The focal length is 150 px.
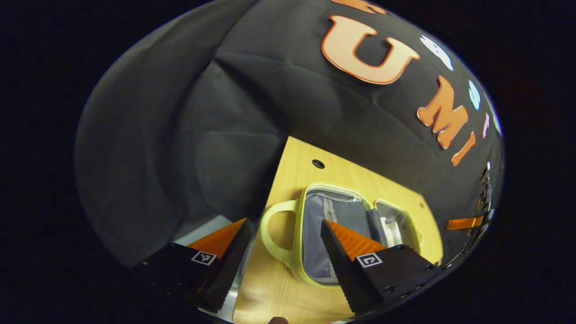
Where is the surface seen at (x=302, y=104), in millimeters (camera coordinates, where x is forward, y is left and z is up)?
(503, -57, 262)

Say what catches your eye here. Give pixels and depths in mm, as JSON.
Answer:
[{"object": "suitcase", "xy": [315, 211], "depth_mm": 328}, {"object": "table", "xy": [306, 171], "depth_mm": 512}]

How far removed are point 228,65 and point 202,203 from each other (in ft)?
2.490

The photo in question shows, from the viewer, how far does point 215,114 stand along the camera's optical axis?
0.465 metres

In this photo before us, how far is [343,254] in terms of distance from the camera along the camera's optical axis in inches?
3.00

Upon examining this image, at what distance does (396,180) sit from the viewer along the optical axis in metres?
0.699

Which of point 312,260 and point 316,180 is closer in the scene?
point 312,260

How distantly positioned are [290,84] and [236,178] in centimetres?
53.2

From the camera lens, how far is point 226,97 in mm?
443

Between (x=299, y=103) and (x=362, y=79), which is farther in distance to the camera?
(x=299, y=103)

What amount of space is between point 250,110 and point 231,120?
0.088 meters

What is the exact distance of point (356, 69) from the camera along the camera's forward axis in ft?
1.127

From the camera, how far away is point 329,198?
373mm

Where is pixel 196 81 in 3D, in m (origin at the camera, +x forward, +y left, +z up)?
(0.324, 0.295, 0.309)

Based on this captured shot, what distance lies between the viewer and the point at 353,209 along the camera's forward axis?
36.2 cm

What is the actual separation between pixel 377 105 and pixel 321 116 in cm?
23.6

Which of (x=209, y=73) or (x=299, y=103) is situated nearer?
(x=209, y=73)

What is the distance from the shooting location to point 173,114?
33.5 centimetres
